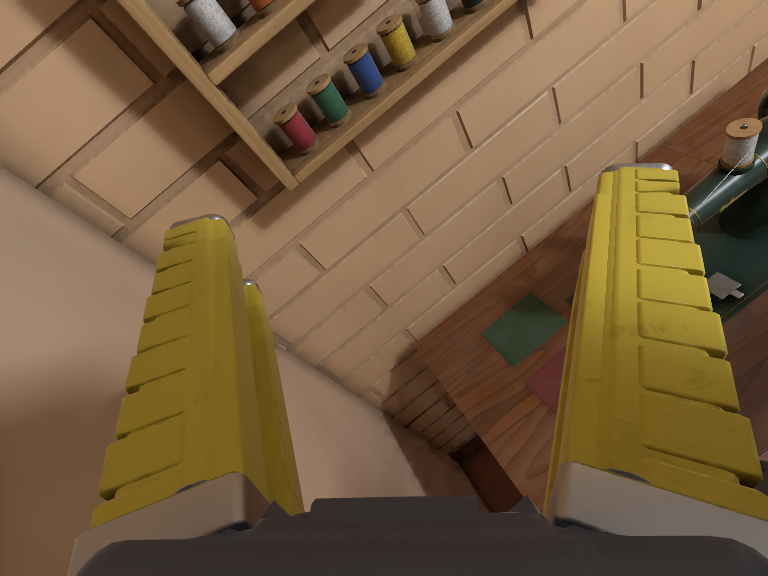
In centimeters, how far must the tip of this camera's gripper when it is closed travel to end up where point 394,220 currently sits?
52.3

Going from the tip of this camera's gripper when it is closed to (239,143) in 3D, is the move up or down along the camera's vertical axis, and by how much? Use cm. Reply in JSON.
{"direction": "up", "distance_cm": 16.1}

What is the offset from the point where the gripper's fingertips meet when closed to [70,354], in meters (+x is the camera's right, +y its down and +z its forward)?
(-0.256, 0.069, 0.166)

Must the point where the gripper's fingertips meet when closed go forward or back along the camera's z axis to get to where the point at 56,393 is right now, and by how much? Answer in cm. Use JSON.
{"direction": "forward", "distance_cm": 13.3}

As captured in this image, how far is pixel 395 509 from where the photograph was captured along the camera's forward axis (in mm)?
57

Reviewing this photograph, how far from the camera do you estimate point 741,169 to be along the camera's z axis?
48.4cm

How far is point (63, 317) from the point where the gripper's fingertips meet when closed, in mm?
337

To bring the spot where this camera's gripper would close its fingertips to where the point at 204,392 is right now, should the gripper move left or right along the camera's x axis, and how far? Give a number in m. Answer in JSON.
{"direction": "left", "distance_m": 0.044}

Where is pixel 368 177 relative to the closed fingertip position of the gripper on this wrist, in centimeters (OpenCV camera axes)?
(-3.2, -15.0, 44.9)

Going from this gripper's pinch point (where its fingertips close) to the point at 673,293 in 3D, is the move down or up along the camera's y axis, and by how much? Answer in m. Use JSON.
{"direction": "down", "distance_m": 0.018}

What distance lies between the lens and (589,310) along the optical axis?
0.261ft

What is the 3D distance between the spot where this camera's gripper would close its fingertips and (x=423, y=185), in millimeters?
521

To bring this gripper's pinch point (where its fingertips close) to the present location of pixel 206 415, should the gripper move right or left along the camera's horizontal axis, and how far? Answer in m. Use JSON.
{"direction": "left", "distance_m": 0.042}

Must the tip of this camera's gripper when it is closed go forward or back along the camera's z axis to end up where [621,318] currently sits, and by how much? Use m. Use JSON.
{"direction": "back", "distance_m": 0.070}

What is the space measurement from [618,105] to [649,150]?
18.7 cm

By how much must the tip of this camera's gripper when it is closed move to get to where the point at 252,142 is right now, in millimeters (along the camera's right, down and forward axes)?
(-148, -138, 274)

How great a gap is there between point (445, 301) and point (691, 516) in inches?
31.43

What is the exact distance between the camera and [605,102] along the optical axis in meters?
0.713

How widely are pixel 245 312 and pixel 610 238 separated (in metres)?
0.098

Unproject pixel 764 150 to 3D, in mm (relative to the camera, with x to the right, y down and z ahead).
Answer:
(472, -170, 489)
